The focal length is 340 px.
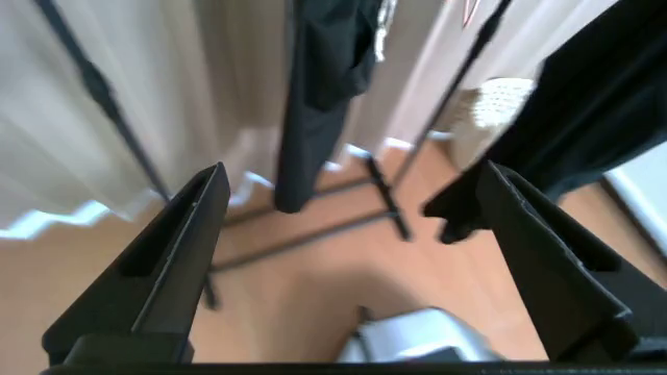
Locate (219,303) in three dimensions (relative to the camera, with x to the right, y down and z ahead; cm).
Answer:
(-36.4, 38.9, 113.5)

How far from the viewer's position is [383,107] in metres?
1.21

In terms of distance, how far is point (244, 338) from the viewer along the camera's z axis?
110.0cm

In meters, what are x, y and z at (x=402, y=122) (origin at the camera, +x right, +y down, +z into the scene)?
(0.309, -0.270, 1.422)

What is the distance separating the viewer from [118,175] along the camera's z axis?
1067 millimetres

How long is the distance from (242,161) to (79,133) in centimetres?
48.6

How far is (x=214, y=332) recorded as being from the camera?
1.09m

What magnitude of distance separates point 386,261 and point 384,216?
0.18 meters

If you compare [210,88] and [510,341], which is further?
[510,341]

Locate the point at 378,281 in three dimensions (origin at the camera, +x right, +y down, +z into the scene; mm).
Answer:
(184, 347, 1250)

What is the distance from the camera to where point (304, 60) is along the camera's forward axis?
39.8cm

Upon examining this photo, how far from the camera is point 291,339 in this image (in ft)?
3.68

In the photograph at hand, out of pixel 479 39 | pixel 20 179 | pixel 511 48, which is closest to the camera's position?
pixel 479 39

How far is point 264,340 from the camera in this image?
3.627ft

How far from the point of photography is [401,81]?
1.08 metres

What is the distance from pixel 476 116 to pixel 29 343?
1.67 m

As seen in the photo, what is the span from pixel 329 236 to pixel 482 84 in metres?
0.82

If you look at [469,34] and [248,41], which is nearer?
[248,41]

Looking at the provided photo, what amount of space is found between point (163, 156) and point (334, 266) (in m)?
0.68

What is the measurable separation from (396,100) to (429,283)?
68.2 centimetres

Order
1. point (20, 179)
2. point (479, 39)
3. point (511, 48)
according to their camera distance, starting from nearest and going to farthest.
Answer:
1. point (479, 39)
2. point (20, 179)
3. point (511, 48)

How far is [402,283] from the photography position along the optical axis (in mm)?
1259

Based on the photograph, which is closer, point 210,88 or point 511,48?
point 210,88
